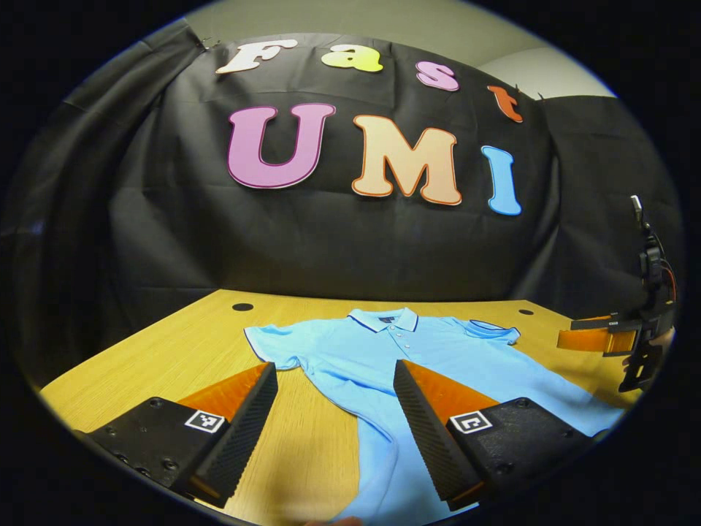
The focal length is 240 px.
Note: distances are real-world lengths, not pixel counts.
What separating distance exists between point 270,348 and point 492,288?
701 mm

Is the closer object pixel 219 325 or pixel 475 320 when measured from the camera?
pixel 219 325

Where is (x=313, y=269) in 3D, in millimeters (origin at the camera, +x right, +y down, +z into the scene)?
(-98, 19, 617)

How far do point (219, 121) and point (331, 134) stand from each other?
35.8 cm

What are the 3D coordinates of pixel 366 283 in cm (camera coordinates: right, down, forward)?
(4.5, 6.2, 63.6)

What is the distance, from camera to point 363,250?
24.46 inches

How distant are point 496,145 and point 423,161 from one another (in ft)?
1.098

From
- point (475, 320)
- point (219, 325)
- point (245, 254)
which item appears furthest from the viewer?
point (245, 254)

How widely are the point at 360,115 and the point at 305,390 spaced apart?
750 millimetres

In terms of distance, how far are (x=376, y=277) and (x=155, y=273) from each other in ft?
2.202

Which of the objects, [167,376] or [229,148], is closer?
[167,376]

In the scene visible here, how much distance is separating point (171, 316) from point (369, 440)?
471mm

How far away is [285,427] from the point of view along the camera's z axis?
0.175 metres

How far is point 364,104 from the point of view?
55.8cm

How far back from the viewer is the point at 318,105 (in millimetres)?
541

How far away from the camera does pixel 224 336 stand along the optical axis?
35.8 centimetres

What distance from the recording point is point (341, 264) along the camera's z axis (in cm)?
62.1

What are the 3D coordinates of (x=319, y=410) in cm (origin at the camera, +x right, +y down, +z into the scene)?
(-3.3, 18.6, 21.1)

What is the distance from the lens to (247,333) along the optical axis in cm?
36.9

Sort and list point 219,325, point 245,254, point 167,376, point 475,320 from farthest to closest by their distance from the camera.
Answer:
point 245,254
point 475,320
point 219,325
point 167,376

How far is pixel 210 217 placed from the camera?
0.559 m

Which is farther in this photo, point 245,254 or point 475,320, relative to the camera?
point 245,254

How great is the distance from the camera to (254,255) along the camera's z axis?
1.954ft
